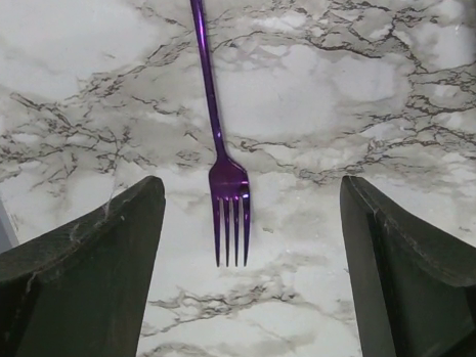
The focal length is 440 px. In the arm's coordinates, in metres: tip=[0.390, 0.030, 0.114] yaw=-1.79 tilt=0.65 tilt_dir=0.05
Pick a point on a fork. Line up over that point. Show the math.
Fork: at (227, 175)
Going straight down, the gripper lands at: (295, 120)
Gap right in the picture ≈ -0.040 m
Gap up in the picture ≈ -0.033 m
Picture right, in the arm's axes = (cos(yaw), sin(yaw)) = (cos(-1.79), sin(-1.79)) = (-0.217, -0.976)
Picture up, in the arm's axes = (-sin(yaw), cos(yaw)) = (0.976, -0.217)
Move = gap right × picture right + gap up × picture up = -0.040 × (-0.217, -0.976) + (-0.033) × (0.976, -0.217) = (-0.024, 0.046) m
Goal = tip + move = (0.390, 0.030) + (-0.024, 0.046) = (0.366, 0.076) m
Distance to move = √((-0.024)² + 0.046²) = 0.052 m
Lined up already (within 0.02 m)? 0.052 ≥ 0.02, so no
